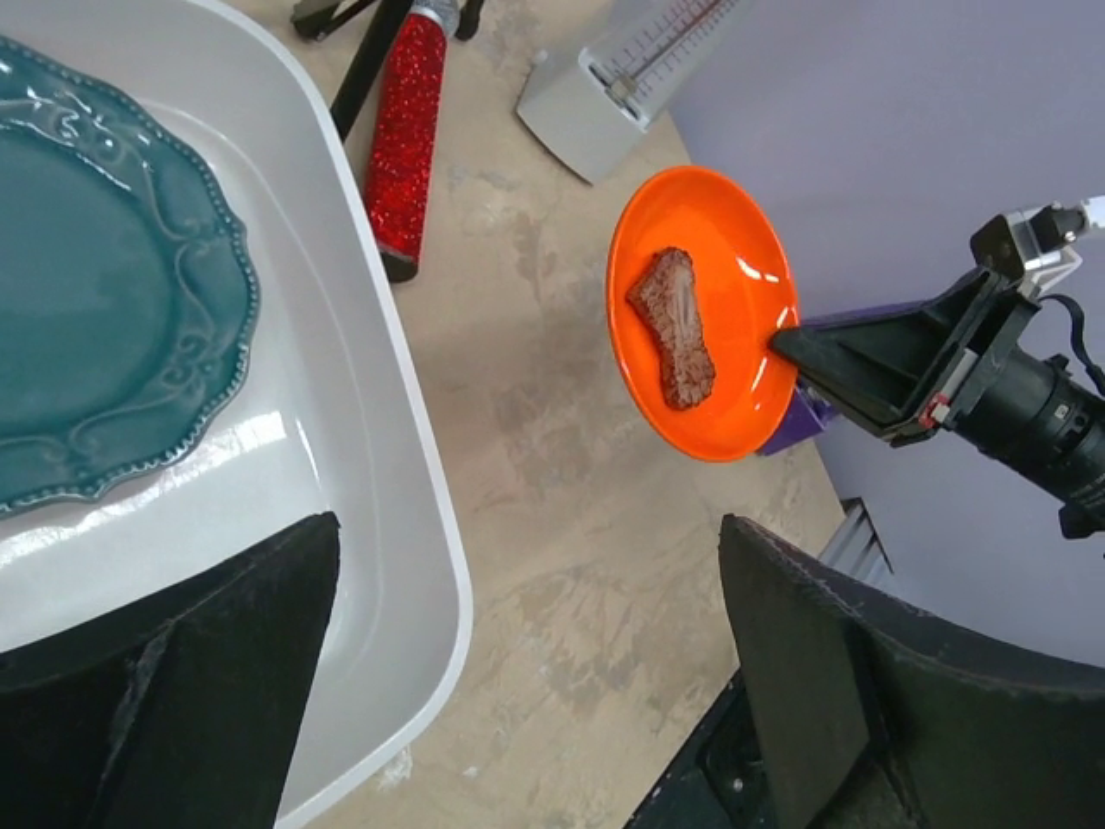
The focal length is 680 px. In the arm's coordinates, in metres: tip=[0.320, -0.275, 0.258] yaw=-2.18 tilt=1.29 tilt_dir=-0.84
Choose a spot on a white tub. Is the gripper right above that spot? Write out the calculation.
White tub: at (323, 430)
Going straight down, the gripper lands at: (232, 608)
Offset right in the picture ~ 0.028 m
Offset up in the picture ~ 0.093 m
Picture right, in the arm's axes = (cos(yaw), sin(yaw)) = (cos(-2.18), sin(-2.18)) = (-0.572, -0.820)
Picture up, in the arm's axes = (-sin(yaw), cos(yaw)) = (0.820, -0.572)
Move = offset right * picture right + offset up * picture up = 0.028 * (-0.572, -0.820) + 0.093 * (0.820, -0.572) = (0.060, -0.076) m
Target = tip + move = (0.320, -0.275) + (0.060, -0.076) = (0.380, -0.351) m
Length of the move = sqrt(0.060**2 + (-0.076)**2) = 0.097 m
Lined up (within 0.02 m)? 0.097 >= 0.02, so no
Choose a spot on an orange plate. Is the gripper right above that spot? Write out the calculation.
Orange plate: at (688, 208)
Going straight down, the gripper lands at: (232, 608)
Offset right in the picture ~ 0.146 m
Offset up in the picture ~ 0.197 m
Picture right, in the arm's axes = (cos(yaw), sin(yaw)) = (cos(-2.18), sin(-2.18)) = (-0.572, -0.820)
Picture up, in the arm's axes = (-sin(yaw), cos(yaw)) = (0.820, -0.572)
Move = offset right * picture right + offset up * picture up = 0.146 * (-0.572, -0.820) + 0.197 * (0.820, -0.572) = (0.078, -0.232) m
Target = tip + move = (0.320, -0.275) + (0.078, -0.232) = (0.398, -0.507) m
Length of the move = sqrt(0.078**2 + (-0.232)**2) = 0.245 m
Lined up (within 0.02 m)? 0.245 >= 0.02, so no
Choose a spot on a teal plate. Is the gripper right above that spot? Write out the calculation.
Teal plate: at (128, 280)
Going straight down, the gripper lands at: (232, 608)
Offset right in the picture ~ -0.075 m
Offset up in the picture ~ 0.138 m
Picture right, in the arm's axes = (cos(yaw), sin(yaw)) = (cos(-2.18), sin(-2.18)) = (-0.572, -0.820)
Picture up, in the arm's axes = (-sin(yaw), cos(yaw)) = (0.820, -0.572)
Move = offset right * picture right + offset up * picture up = -0.075 * (-0.572, -0.820) + 0.138 * (0.820, -0.572) = (0.156, -0.017) m
Target = tip + move = (0.320, -0.275) + (0.156, -0.017) = (0.476, -0.292) m
Length of the move = sqrt(0.156**2 + (-0.017)**2) = 0.157 m
Lined up (within 0.02 m)? 0.157 >= 0.02, so no
